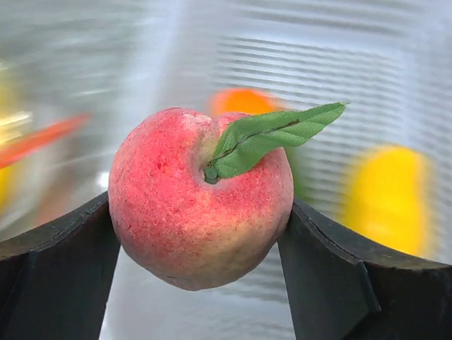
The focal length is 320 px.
Carrying the pink peach to the yellow fruit at (385, 210) means a horizontal move to the right in the frame.
the depth move for the yellow fruit at (385, 210) to reach the pink peach, relative to the camera, is closer
